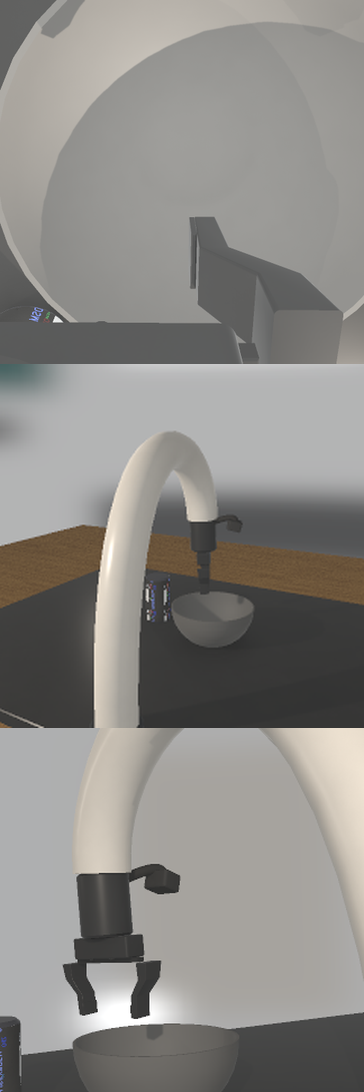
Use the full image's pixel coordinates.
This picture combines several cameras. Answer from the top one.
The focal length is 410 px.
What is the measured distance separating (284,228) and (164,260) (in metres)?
0.078

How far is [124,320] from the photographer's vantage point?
22.0 cm

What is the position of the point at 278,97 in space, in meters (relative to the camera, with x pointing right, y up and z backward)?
(0.059, 0.052, -0.251)

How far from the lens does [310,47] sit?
21.9cm

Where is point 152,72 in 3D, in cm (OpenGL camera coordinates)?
(-1.8, 6.6, -24.6)

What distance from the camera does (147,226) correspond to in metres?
0.267

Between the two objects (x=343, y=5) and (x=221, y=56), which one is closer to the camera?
(x=343, y=5)

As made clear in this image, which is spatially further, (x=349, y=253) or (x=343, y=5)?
(x=349, y=253)

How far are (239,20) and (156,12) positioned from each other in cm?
4.5

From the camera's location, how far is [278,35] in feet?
0.732

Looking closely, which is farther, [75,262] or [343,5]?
[75,262]

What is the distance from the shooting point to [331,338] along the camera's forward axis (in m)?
0.099

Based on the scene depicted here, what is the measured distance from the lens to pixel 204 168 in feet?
0.882

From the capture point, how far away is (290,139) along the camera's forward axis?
0.259 m

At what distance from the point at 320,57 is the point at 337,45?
0.014m

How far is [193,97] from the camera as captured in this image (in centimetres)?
25.7

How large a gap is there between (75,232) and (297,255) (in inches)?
5.20
